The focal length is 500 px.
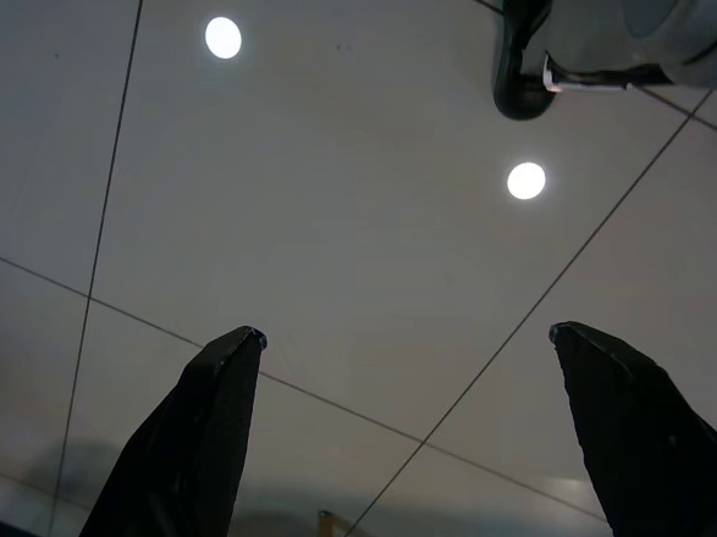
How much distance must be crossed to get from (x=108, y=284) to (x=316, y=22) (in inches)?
19.65

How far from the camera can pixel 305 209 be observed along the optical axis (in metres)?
0.65

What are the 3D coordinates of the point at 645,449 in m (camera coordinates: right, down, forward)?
(0.044, 0.028, 0.075)

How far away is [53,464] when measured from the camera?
3.083ft

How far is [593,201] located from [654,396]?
1.963 feet

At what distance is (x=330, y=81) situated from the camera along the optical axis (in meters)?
0.58

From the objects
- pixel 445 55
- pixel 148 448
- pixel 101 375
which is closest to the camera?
pixel 148 448

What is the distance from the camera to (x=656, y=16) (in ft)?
0.74

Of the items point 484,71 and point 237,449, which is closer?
point 237,449

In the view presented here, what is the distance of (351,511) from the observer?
36.24 inches

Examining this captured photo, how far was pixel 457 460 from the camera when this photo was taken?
84.2 centimetres

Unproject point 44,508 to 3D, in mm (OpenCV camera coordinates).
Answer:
(-644, 493, 1006)

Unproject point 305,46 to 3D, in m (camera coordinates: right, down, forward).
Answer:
(-0.059, -0.251, 0.566)

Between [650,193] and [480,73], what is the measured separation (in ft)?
0.84

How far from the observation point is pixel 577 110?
0.58 metres

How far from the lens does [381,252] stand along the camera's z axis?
0.67 metres

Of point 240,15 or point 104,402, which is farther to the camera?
point 104,402

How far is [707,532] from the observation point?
0.07 meters

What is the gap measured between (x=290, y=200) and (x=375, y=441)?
1.437 ft

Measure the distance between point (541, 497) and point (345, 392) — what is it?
40.7 cm

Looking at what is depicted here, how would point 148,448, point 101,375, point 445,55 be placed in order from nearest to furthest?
point 148,448 < point 445,55 < point 101,375

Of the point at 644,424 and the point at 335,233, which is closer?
the point at 644,424

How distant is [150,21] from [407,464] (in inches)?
29.80
